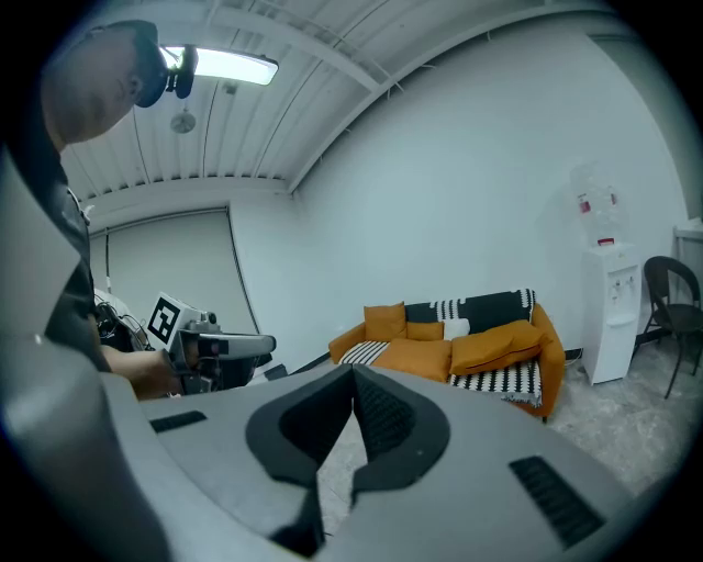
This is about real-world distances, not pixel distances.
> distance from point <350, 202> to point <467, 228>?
About 128 cm.
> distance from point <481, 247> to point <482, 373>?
About 88 cm.
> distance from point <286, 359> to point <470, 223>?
About 247 cm.
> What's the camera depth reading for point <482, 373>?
About 66 cm.
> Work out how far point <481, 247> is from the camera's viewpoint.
About 104 cm.
